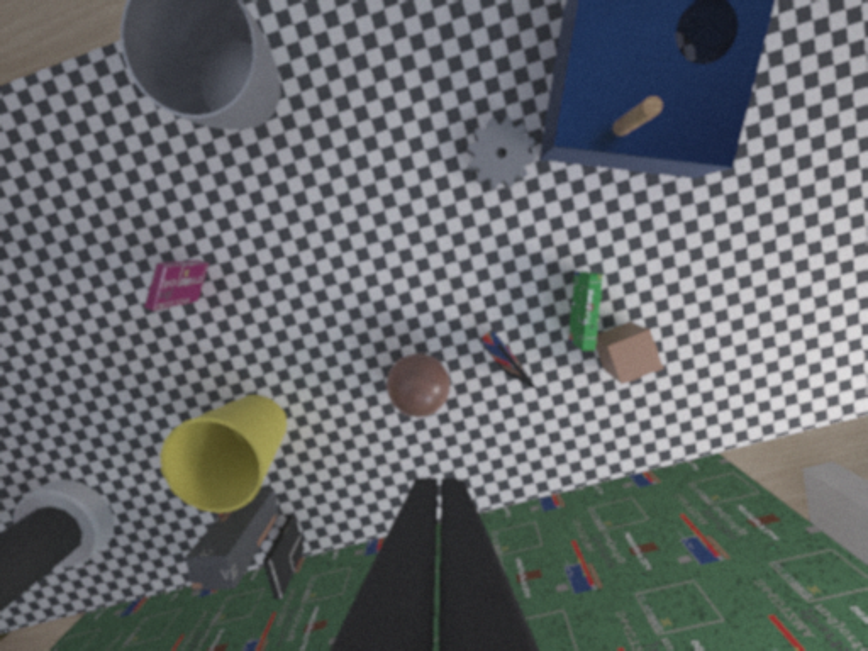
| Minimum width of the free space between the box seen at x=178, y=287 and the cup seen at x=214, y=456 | 3.6 in |
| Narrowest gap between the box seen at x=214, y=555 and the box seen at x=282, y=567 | 0.4 in |
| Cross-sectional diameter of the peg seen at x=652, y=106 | 0.5 in |
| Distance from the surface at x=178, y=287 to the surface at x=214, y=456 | 6.2 in |
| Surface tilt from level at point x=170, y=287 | 89 deg |
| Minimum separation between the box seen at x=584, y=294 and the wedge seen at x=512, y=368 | 1.9 in |
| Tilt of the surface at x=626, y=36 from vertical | 90 deg |
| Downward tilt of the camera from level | 78 deg |
